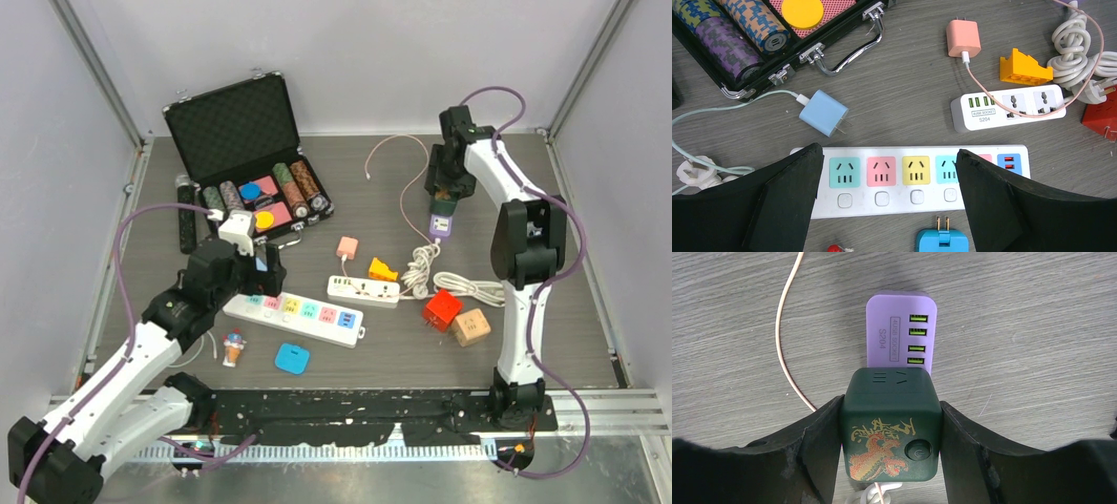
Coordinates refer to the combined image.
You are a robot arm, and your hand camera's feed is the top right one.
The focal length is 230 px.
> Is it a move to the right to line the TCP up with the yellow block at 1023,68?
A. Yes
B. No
A. Yes
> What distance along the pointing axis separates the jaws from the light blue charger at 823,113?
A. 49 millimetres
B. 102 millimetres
B. 102 millimetres
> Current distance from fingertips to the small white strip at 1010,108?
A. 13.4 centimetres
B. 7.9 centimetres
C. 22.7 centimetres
C. 22.7 centimetres
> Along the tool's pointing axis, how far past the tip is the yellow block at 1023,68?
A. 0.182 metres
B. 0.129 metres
A. 0.182 metres
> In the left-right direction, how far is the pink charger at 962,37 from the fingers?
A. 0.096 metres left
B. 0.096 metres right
B. 0.096 metres right
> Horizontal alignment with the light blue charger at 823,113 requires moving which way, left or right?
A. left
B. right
A. left
